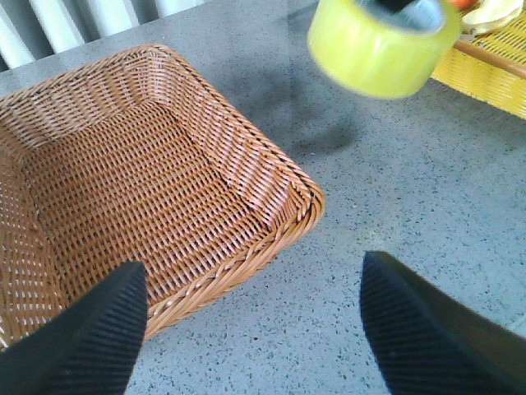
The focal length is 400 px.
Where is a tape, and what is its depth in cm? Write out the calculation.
Position in the image: (383, 45)
Opposite edges: (309, 49), (449, 49)
Size in the image = 449 - 309 = 140 px
Real size ≈ 8.9 cm
Depth = focal length × real size / size in the image = 400 × 8.9 / 140 = 25.4 cm
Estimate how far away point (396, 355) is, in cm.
9.3
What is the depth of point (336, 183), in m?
0.382
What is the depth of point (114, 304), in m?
0.091
